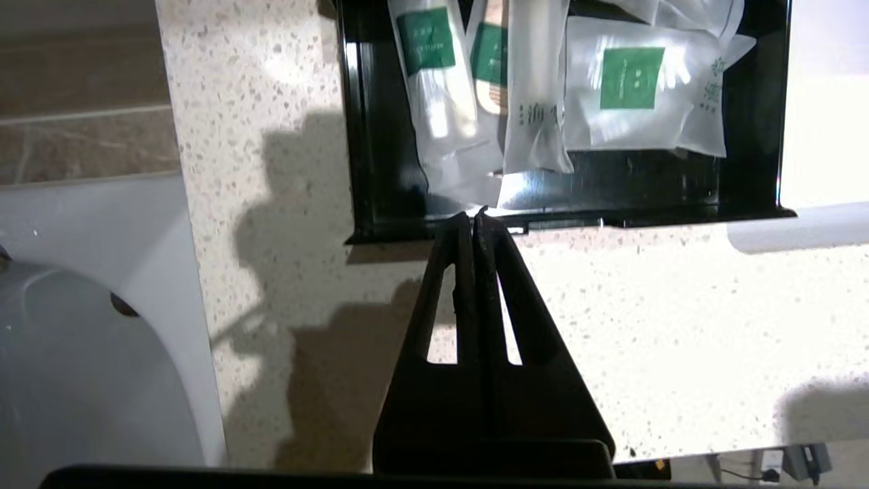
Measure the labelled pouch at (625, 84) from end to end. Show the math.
Actual size ≈ 6.7 cm
Endpoints: (566, 83), (699, 86)
Size in pixels = sqrt((699 - 566)^2 + (86 - 83)^2) = 133 px
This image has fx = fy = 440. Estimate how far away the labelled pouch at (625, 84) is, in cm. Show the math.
Distance from the camera = focal length * actual size / size in pixels = 440 * 6.7 / 133 = 22.2 cm
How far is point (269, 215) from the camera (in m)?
0.26
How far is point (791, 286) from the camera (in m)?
0.27
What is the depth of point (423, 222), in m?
0.25
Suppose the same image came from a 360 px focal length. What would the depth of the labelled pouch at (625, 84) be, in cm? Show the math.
Distance from the camera = focal length * actual size / size in pixels = 360 * 6.7 / 133 = 18.1 cm
